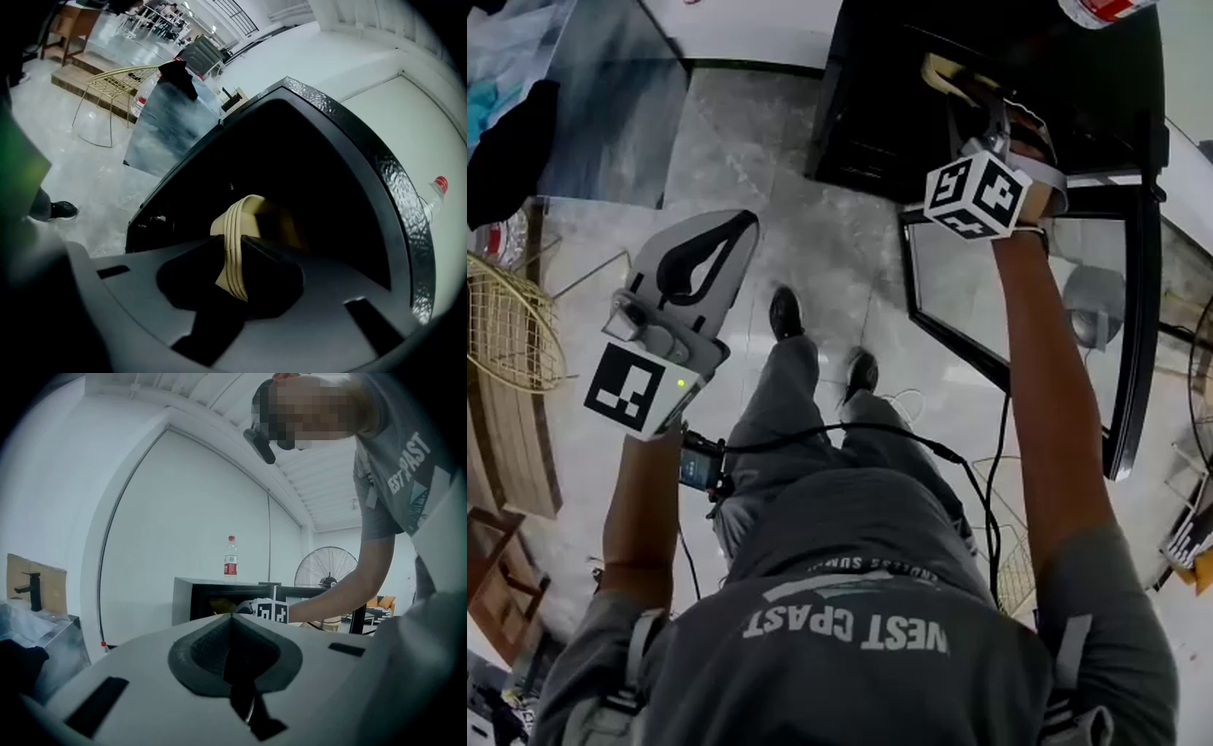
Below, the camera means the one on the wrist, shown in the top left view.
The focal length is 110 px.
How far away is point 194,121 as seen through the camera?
56.8 cm

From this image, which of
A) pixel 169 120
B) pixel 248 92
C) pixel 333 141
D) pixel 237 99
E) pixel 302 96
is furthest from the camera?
pixel 248 92

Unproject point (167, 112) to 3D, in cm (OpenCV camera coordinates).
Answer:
(-35.7, -38.9, 48.0)

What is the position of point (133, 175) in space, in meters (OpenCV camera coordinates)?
(-0.839, -0.077, 0.743)

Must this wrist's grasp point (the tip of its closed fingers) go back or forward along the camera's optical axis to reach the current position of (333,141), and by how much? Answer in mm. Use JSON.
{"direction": "back", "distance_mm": 55}

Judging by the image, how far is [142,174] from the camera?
0.81 metres

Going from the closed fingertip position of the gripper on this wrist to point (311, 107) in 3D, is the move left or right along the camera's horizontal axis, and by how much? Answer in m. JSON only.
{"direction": "right", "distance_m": 0.069}

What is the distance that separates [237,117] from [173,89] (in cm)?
53.3

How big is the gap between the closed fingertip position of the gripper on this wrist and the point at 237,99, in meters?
0.90

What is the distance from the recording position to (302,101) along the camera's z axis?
7.5 centimetres

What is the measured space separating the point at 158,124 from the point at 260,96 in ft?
2.21

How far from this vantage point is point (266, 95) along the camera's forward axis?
0.346ft

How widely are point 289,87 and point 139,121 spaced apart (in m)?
0.75

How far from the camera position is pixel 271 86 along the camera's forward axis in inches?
4.20

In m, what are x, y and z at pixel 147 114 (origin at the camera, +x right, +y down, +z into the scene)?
(-0.469, -0.383, 0.452)

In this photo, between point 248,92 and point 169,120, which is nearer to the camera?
point 169,120

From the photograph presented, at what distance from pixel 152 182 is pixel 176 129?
0.56m

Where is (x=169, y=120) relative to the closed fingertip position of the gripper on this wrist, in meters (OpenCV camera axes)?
(-0.361, -0.418, 0.416)

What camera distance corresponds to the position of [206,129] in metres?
0.63

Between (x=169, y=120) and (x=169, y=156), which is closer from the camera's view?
(x=169, y=120)

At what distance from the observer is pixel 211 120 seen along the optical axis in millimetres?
585

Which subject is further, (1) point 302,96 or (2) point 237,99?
(2) point 237,99

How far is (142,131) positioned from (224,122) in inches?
28.10

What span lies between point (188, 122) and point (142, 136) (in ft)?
1.07

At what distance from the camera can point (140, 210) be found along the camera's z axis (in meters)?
0.33

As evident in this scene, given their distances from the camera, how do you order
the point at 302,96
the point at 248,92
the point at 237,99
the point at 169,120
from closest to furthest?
the point at 302,96 → the point at 169,120 → the point at 237,99 → the point at 248,92

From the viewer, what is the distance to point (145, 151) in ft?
2.16
